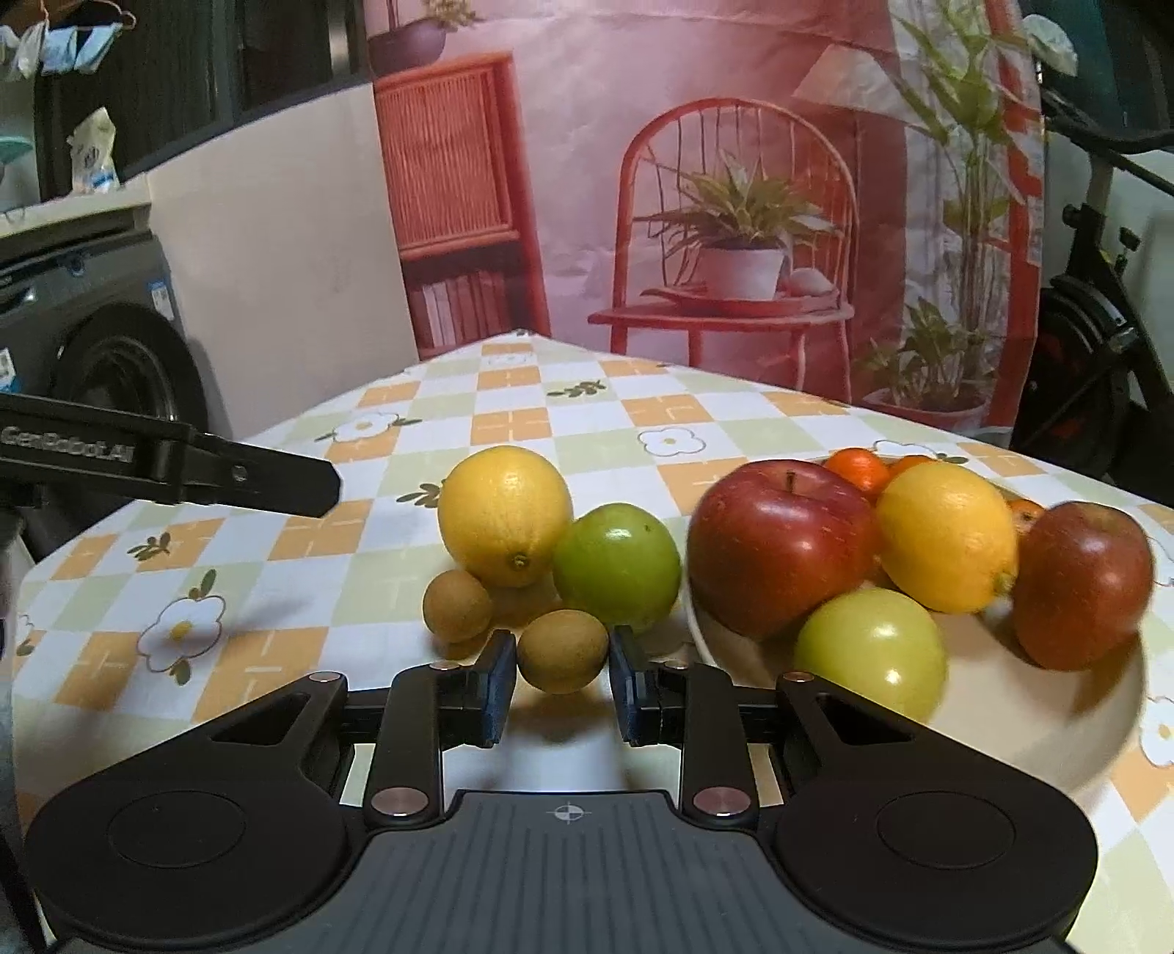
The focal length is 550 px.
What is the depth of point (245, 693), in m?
0.186
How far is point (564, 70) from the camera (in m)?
0.596
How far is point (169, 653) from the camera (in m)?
0.207
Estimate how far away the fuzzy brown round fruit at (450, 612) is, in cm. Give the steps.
Physical span ≈ 2.6 cm
Edges: (430, 631), (481, 584)
Span in pixels = sqrt((481 - 430)^2 + (631 - 584)^2) = 69 px
Depth = focal length * physical span / span in pixels = 550 * 2.6 / 69 = 20.7 cm
